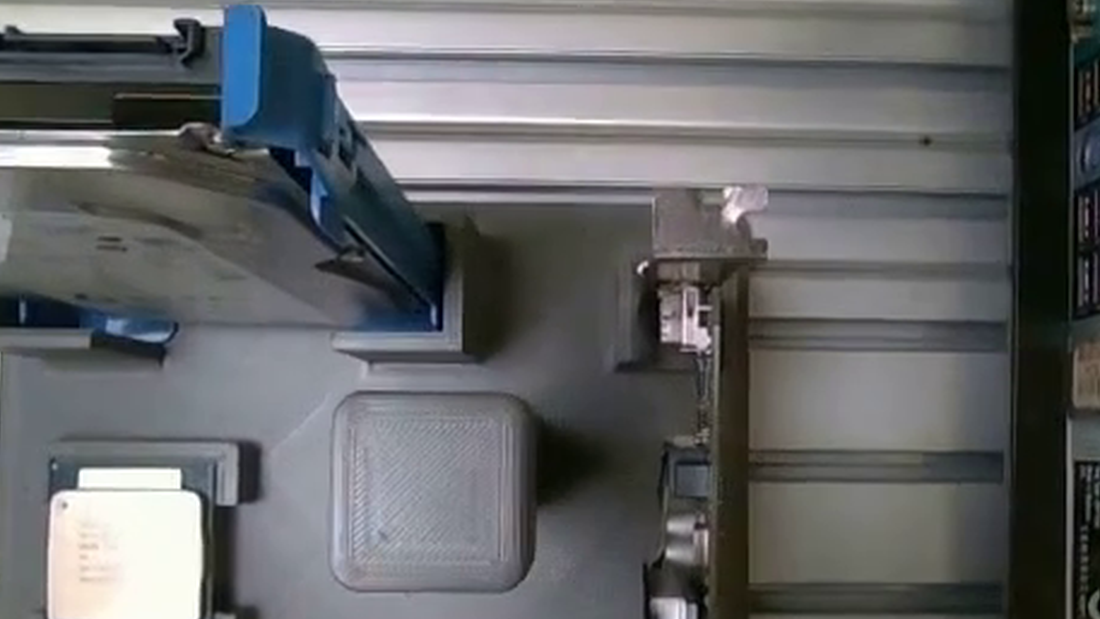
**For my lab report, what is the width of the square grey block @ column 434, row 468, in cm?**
2.9 centimeters

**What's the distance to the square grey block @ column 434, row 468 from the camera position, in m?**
0.135 meters

